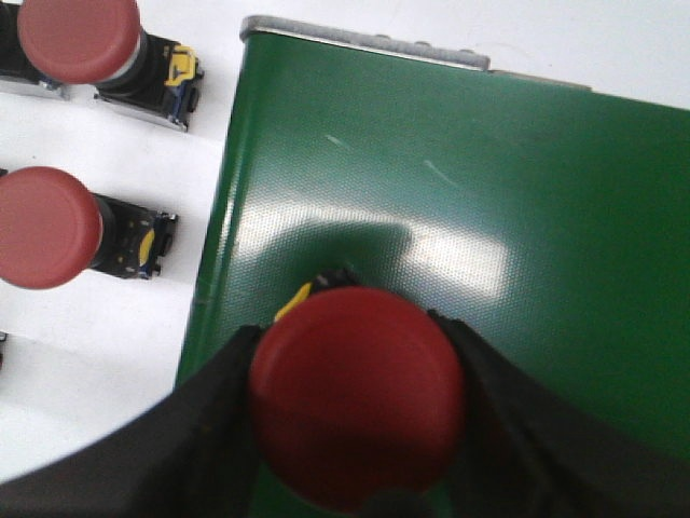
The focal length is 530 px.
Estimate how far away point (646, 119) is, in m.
0.164
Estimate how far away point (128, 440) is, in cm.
7.2
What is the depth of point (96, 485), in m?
0.060
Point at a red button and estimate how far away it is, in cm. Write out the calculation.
Position in the image: (51, 226)
Endpoints: (51, 167), (51, 286)
Span in the image = 286 - 167 = 119 px
Real span ≈ 3.6 cm
Depth = focal length * real span / span in the image = 530 * 3.6 / 119 = 16.0 cm
